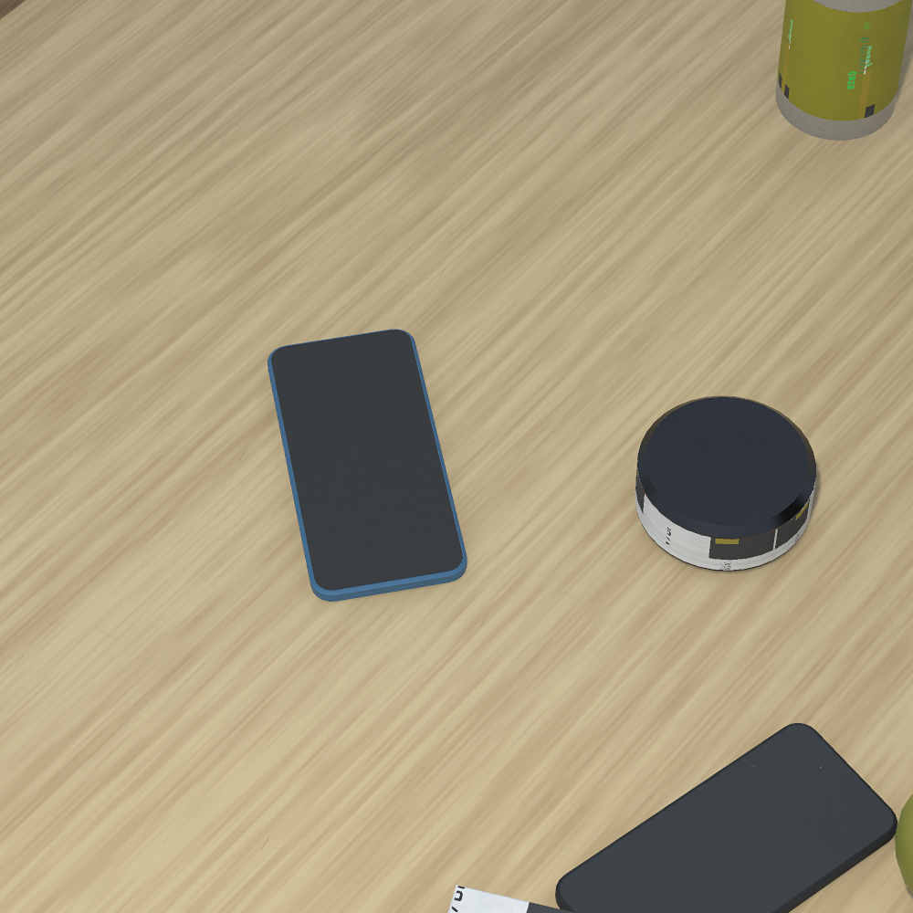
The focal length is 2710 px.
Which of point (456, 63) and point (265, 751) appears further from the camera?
point (456, 63)

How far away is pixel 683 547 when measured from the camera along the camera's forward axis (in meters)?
1.278

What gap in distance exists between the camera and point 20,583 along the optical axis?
1288 mm

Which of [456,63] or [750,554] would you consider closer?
[750,554]

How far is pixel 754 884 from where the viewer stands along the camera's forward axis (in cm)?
117.7

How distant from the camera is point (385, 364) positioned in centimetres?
135.7

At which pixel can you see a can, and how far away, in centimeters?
(725, 483), 127.6 centimeters

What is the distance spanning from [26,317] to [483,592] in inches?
11.44

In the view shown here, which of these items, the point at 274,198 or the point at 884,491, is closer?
the point at 884,491

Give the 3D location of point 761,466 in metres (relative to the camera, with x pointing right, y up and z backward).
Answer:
(0.145, -0.005, -1.282)

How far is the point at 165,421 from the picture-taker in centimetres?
134.7

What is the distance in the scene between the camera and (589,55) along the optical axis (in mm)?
1501

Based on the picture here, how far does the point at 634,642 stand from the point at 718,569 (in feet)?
0.183

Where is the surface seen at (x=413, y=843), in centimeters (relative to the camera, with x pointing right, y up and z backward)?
(-1.9, -17.1, -120.1)

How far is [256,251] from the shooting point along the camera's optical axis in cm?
141.5

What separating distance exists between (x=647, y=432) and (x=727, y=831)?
0.208m

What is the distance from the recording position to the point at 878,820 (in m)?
1.196

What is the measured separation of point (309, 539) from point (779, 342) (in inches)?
10.48
